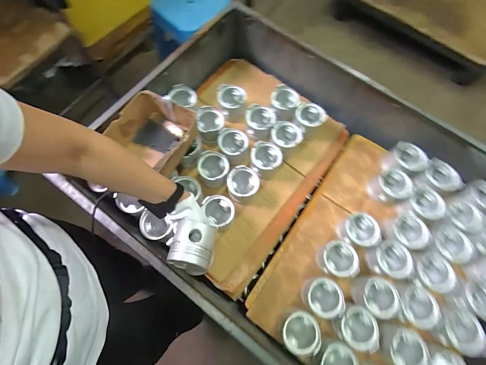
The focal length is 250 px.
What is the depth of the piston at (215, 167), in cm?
71.9
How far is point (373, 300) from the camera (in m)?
0.579
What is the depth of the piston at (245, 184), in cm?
70.8
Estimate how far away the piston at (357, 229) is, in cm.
67.8
